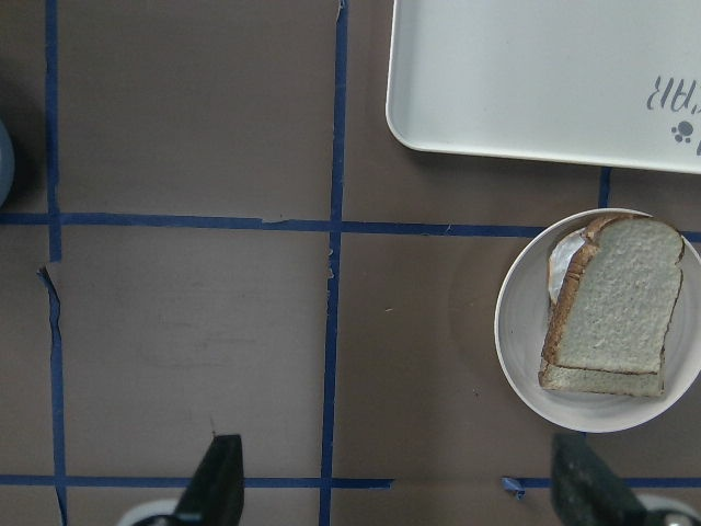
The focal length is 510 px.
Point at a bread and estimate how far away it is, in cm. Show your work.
Position in the image: (619, 290)
Edge pixels: (598, 392), (629, 214)
Size in the image = √((629 - 598)² + (392 - 214)²) = 181 px
Actual size ≈ 16.1 cm
Distance from the camera = focal length × actual size / size in the image = 510 × 16.1 / 181 = 45.4 cm
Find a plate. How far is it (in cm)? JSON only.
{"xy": [521, 304], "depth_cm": 46.0}
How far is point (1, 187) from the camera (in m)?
0.397
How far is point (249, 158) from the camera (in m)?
0.437
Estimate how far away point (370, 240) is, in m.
0.449
